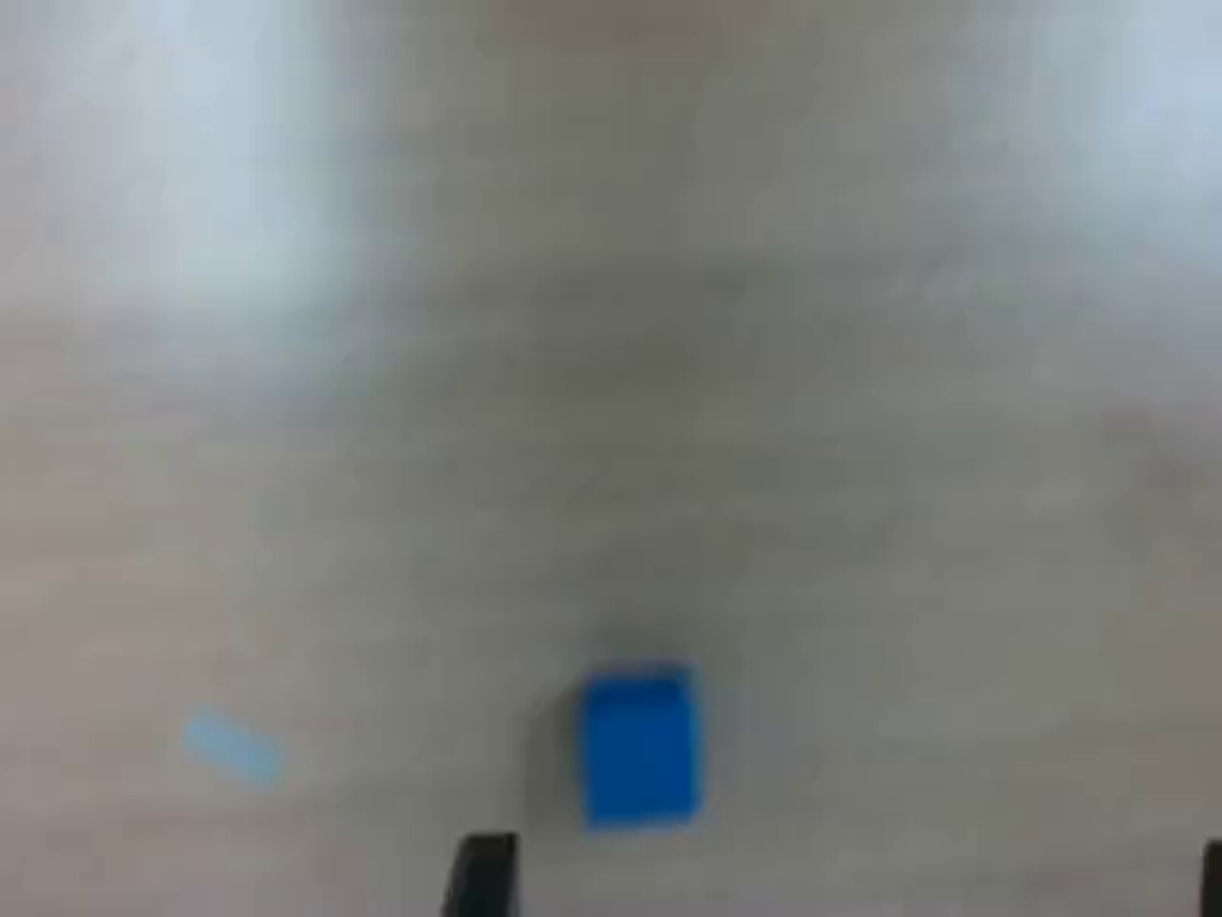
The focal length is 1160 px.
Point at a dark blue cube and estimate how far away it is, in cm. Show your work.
Location: (638, 715)
Endpoints: (635, 670), (646, 825)
Apparent size = sqrt((646 - 635)**2 + (825 - 670)**2) = 155 px
Physical size ~ 3.6 cm
Distance from the camera = focal length * physical size / apparent size = 1160 * 3.6 / 155 = 26.9 cm
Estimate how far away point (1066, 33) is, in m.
0.265
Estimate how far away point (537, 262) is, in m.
0.267
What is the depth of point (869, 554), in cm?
27.6
